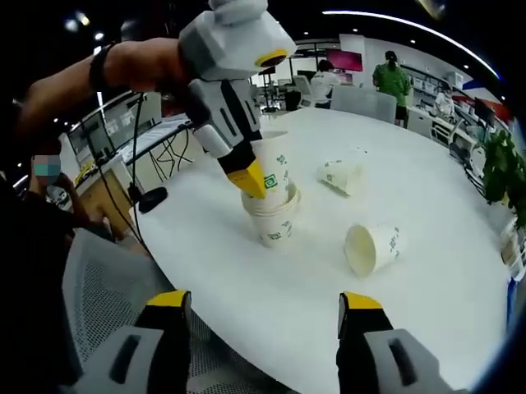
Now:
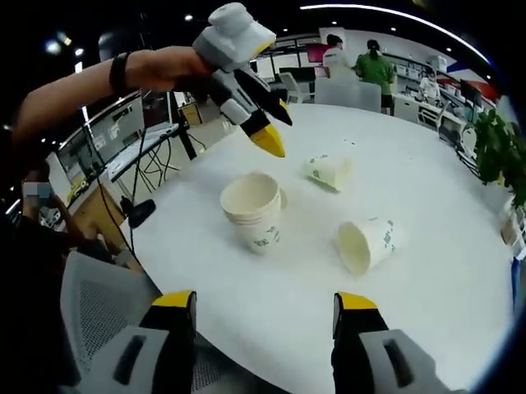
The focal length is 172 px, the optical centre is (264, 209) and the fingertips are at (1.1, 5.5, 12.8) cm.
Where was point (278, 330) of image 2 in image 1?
[283, 325]
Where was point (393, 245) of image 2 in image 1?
[397, 251]
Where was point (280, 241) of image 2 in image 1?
[291, 238]
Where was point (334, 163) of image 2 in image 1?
[346, 169]
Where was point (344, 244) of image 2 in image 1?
[352, 246]
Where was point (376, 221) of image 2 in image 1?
[383, 226]
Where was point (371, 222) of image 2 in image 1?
[378, 227]
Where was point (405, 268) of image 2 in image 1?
[407, 275]
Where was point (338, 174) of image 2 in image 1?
[349, 179]
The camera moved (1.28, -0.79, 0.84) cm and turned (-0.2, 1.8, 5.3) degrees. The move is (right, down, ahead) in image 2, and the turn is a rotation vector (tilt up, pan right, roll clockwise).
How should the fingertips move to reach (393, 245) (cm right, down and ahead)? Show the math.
Same point in image 1: (397, 251)
Lens distortion: too large to triangulate
Depth ≈ 17.8 cm
Right of the camera ≈ 17.1 cm
Down from the camera ≈ 4.8 cm
From the fingertips = (right, down, depth) - fingertips = (17.1, 4.8, 17.8) - (1.1, 5.5, 12.8) = (16.0, -0.7, 5.0) cm
Between the fingers? no
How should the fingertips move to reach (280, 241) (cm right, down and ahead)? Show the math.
Same point in image 1: (291, 238)
Lens distortion: small
With the camera's turn undone = (291, 238) rotated by (0.2, -1.8, -5.3) degrees = (288, 235)
Shift in x = 288 - 280 = 8 px, too small to triangulate
Depth ≈ 27.1 cm
Right of the camera = (x - centre x) · depth / focal length = (280 - 264) · 27.1 / 172 = 2.5 cm
Down from the camera = (y - centre y) · depth / focal length = (241 - 209) · 27.1 / 172 = 5.0 cm
From the fingertips = (right, down, depth) - fingertips = (2.5, 5.0, 27.1) - (1.1, 5.5, 12.8) = (1.4, -0.5, 14.3) cm
Between the fingers? no
